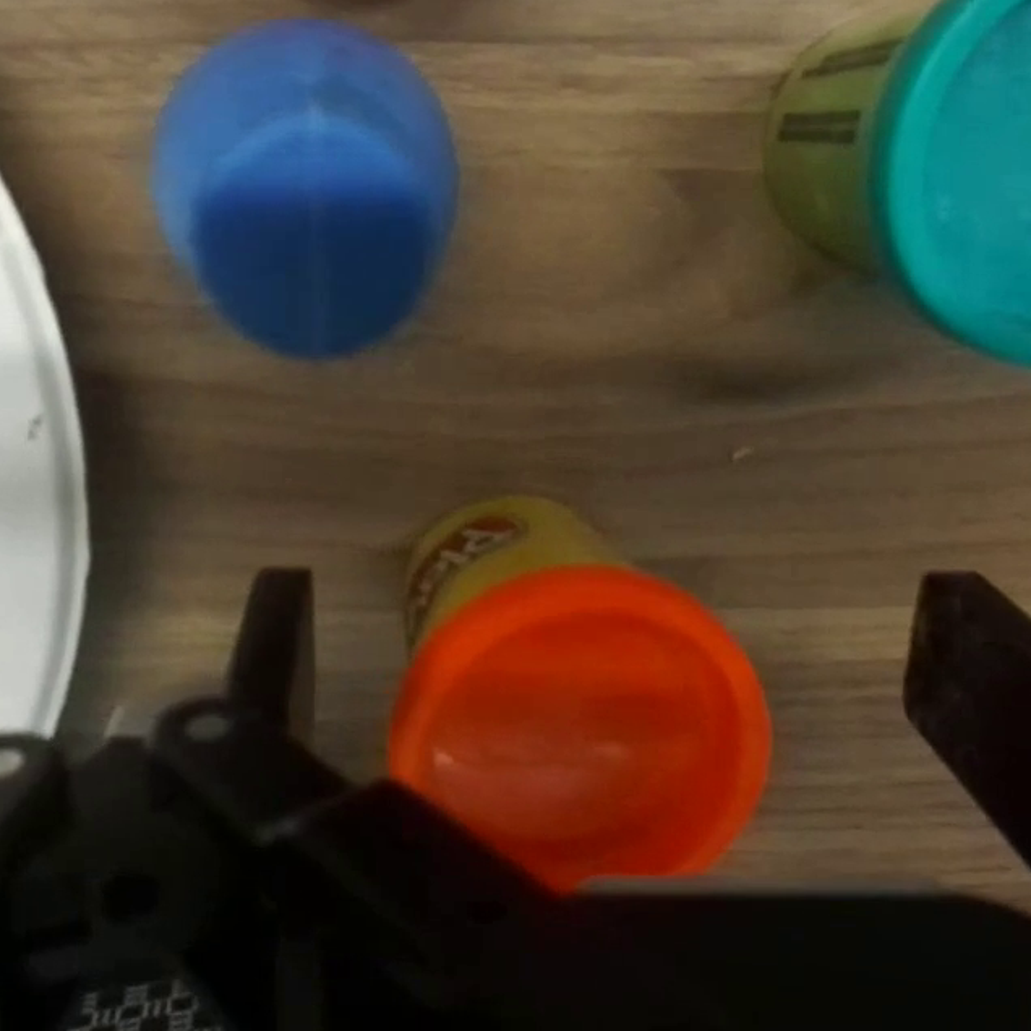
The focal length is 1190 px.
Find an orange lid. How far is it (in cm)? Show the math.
Location: (579, 728)
Opposite edges: (447, 620), (743, 826)
Apparent span = √((743 − 447)² + (826 − 620)²) = 361 px
True span ≈ 4.9 cm
Distance = focal length × true span ÷ apparent span = 1190 × 4.9 ÷ 361 = 16.2 cm
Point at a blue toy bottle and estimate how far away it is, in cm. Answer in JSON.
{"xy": [305, 174], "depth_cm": 7.8}
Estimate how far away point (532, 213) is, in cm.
18.9
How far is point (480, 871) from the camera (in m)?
0.089
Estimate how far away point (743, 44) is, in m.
0.184
